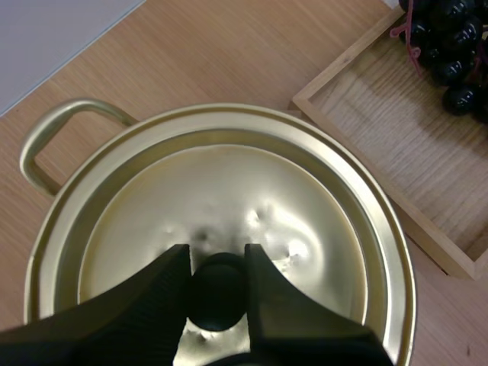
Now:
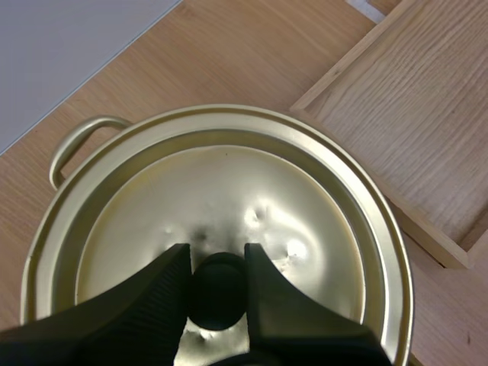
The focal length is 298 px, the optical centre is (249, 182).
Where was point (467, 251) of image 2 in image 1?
[474, 260]
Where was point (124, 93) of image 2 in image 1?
[114, 73]
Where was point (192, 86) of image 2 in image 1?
[188, 68]
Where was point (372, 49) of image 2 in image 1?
[385, 37]
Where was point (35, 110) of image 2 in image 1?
[16, 87]
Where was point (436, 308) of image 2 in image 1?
[436, 317]
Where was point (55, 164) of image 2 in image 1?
[27, 150]
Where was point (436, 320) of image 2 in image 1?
[435, 329]
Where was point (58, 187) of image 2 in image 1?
[30, 176]
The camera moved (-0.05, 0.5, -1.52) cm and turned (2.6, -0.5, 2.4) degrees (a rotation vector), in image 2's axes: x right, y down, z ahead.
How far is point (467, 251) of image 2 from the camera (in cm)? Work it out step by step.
In image 1: (474, 260)
Lens distortion: small
Corrected for the turn = (474, 260) rotated by (-2.6, 0.5, -2.4) degrees = (484, 265)
Shift in x = 484 − 467 = 17 px
Pixels from centre = 484 − 249 = 235 px
Depth = (focal length × move right − pixels from centre × move ahead) ÷ shift = (298 × (-0.05) − 235 × (-1.52)) ÷ 17 = (-14.9 − (-357.2)) ÷ 17 = 342.3 ÷ 17 = 20.1 cm
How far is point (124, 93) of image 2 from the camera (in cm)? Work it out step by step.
In image 1: (114, 73)
Lens distortion: small
Corrected for the turn = (114, 73) rotated by (-2.6, 0.5, -2.4) degrees = (115, 94)
Shift in x = 115 − 124 = -9 px, too small to triangulate
Estimated depth ≈ 24.7 cm
